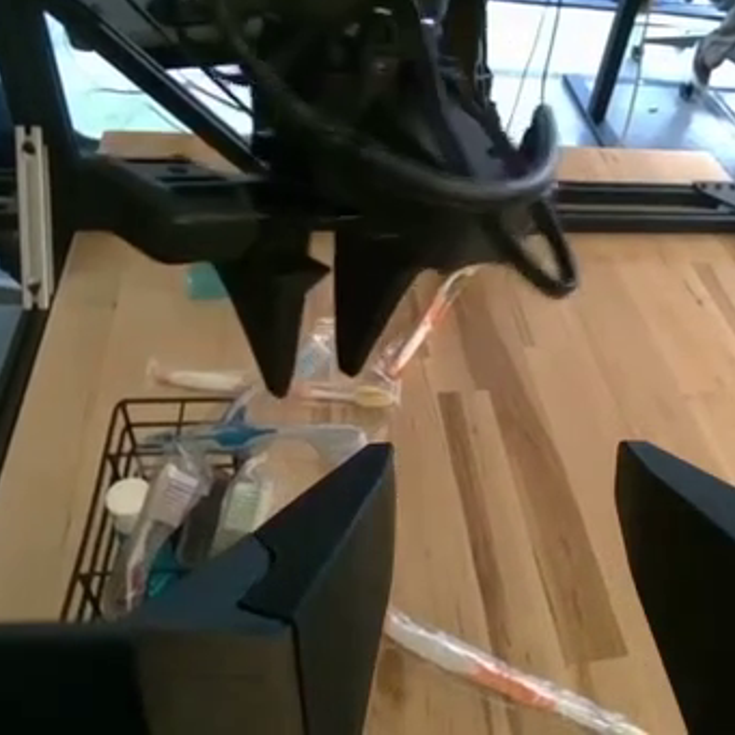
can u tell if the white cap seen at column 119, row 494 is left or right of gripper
Left, no doubt.
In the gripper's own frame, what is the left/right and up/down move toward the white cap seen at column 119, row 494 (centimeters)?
You'd move 18.8 centimeters left and 14.7 centimeters down.
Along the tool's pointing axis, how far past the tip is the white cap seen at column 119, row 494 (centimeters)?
The white cap seen at column 119, row 494: 22.0 centimeters.
